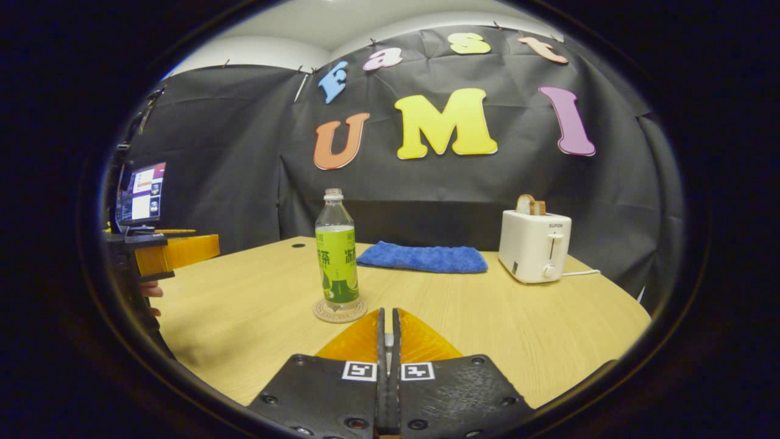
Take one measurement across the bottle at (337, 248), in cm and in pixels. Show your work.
True size ≈ 5.4 cm
Edge pixels: (316, 250), (354, 248)
Size in the image = √((354 − 316)² + (250 − 248)²) = 38 px
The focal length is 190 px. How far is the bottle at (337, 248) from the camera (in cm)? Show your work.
Depth = focal length × true size / size in the image = 190 × 5.4 / 38 = 27.0 cm
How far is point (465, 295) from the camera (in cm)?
32.7
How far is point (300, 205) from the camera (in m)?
0.909
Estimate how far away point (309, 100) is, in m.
0.875
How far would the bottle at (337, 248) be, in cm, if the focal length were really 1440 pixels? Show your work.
Depth = focal length × true size / size in the image = 1440 × 5.4 / 38 = 204.6 cm
